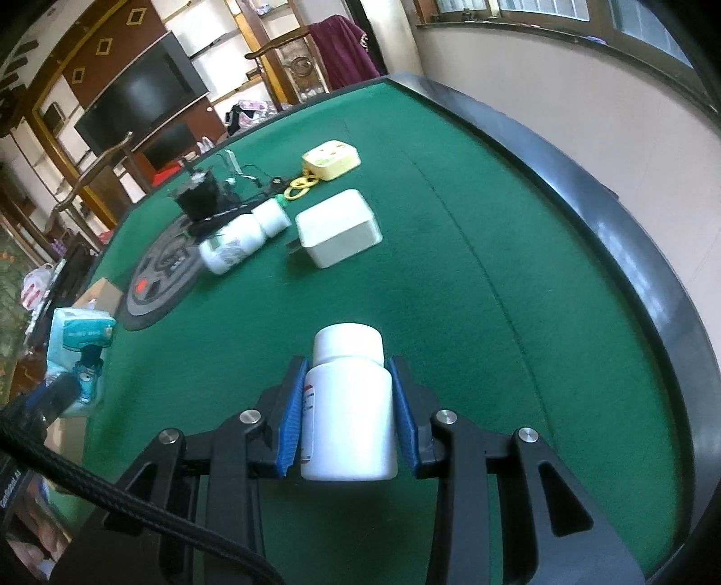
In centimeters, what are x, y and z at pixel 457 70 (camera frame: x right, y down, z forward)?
(62.6, -127.6, 108.4)

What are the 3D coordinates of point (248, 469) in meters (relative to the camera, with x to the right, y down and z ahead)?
(-0.025, 0.044, 0.058)

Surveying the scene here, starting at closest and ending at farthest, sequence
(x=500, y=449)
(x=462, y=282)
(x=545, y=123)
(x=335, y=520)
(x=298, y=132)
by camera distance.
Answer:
(x=500, y=449) < (x=335, y=520) < (x=462, y=282) < (x=298, y=132) < (x=545, y=123)

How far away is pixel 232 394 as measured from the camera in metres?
0.16

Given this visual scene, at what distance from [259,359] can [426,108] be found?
15.22 inches

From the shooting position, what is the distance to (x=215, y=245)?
0.693 ft

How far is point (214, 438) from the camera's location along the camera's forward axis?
65 millimetres

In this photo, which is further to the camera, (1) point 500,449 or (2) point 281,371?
(2) point 281,371

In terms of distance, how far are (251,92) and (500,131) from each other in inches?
82.64

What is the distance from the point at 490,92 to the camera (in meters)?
0.96

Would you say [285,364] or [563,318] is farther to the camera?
[285,364]

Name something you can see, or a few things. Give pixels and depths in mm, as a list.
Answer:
- white plastic bottle (349,405): 89 mm
- white charger (338,234): 178 mm
- yellow socket block (331,160): 256 mm

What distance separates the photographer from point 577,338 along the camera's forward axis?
0.11m

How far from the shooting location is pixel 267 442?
7.0 cm

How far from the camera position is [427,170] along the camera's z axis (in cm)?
22.7

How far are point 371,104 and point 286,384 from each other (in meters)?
0.47

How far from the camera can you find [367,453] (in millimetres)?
80

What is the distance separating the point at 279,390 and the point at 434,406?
5.3 centimetres
